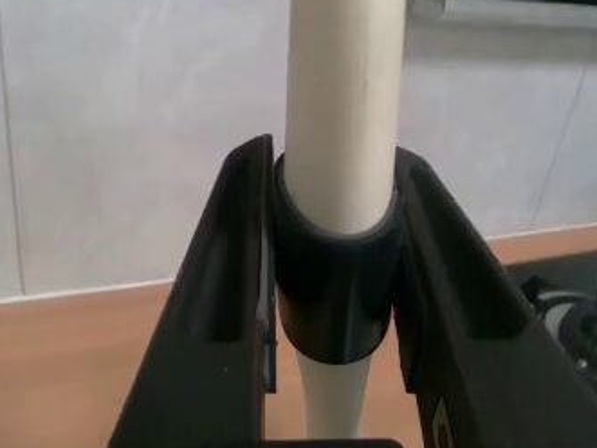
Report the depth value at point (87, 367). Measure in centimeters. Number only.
61.9
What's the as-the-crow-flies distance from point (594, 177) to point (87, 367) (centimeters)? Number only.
92.5
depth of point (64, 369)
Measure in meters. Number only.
0.611
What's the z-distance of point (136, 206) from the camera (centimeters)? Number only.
72.3
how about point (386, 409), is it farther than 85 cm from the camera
No
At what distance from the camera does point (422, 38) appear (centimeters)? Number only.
76.8
